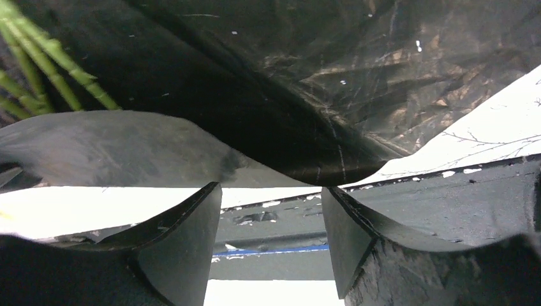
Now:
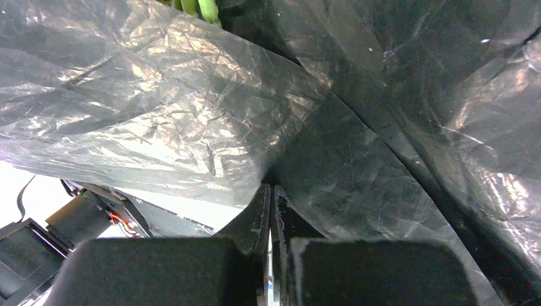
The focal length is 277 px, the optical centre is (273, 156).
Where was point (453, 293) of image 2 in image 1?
on the gripper
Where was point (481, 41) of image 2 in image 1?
out of view
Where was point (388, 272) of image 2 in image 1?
on the gripper
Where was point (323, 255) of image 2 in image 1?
on the gripper
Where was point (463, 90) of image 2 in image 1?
out of view
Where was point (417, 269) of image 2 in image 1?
on the gripper
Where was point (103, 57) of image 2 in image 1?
out of view
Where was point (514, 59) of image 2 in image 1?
out of view
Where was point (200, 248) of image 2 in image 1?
on the gripper
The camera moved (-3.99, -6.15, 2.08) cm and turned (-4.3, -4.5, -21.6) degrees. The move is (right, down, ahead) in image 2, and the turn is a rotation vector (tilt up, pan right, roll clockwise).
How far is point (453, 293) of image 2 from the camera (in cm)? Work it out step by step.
Match in image 1: it moves with the camera, so can't triangulate
Estimated depth ≈ 3.0 cm
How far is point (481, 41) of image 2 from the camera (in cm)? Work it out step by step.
Match in image 1: out of view, so can't triangulate
Estimated depth ≈ 6.4 cm
